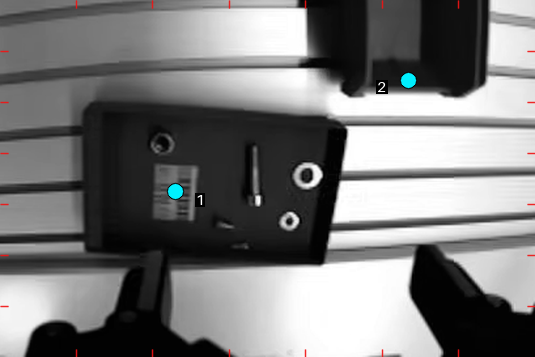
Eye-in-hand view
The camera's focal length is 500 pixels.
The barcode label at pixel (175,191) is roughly 0.037 m across.
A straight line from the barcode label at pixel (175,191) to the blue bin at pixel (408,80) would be 0.216 m long.
